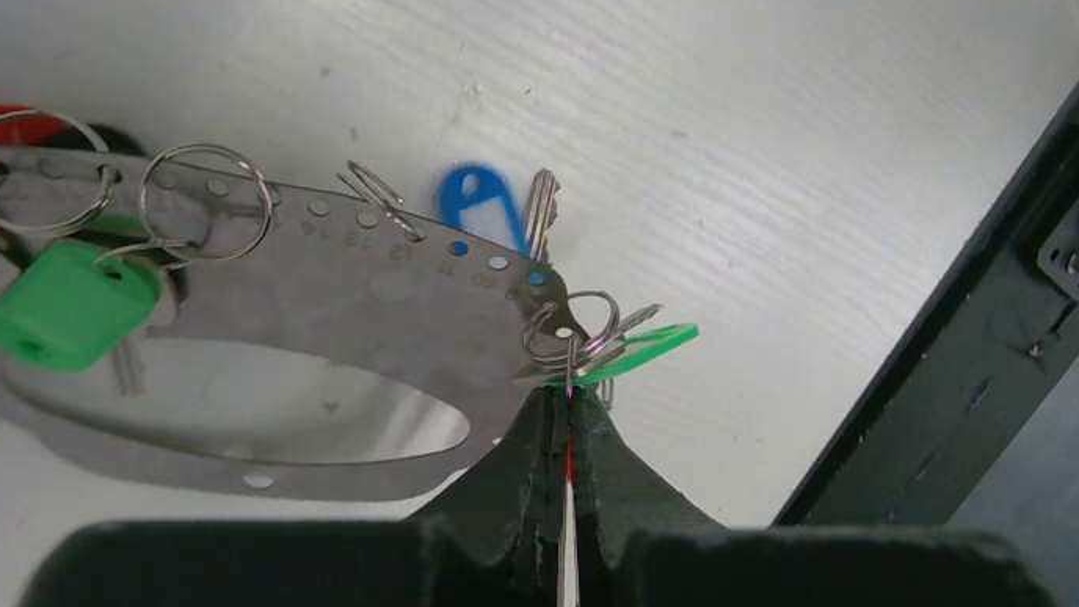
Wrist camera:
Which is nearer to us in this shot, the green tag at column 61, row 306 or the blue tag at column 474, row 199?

The green tag

